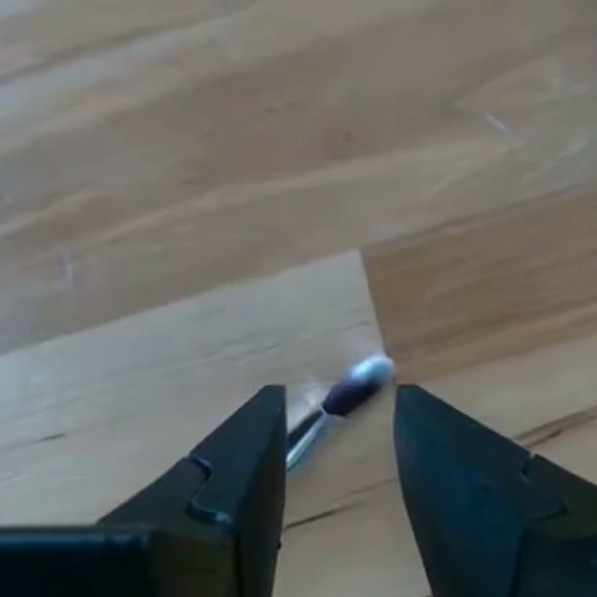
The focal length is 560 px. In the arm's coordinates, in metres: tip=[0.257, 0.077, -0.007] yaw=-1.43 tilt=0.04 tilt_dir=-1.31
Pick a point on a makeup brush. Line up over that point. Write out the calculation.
Makeup brush: pixel (360, 386)
Where the gripper would land: (345, 385)
Error right in the image ≈ 0.003 m
Error up in the image ≈ 0.001 m
Image right, in the arm's axes = (cos(yaw), sin(yaw)) = (cos(-1.43), sin(-1.43)) = (0.140, -0.990)
Image up, in the arm's axes = (-sin(yaw), cos(yaw)) = (0.990, 0.140)
Move = error right × image right + error up × image up = 0.003 × (0.140, -0.990) + 0.001 × (0.990, 0.140) = (0.001, -0.003) m
Goal = tip + move = (0.257, 0.077) + (0.001, -0.003) = (0.258, 0.074) m
Length of the move = √(0.001² + (-0.003)²) = 0.003 m
Lined up to begin with (within 0.02 m)? 0.003 < 0.02, so yes
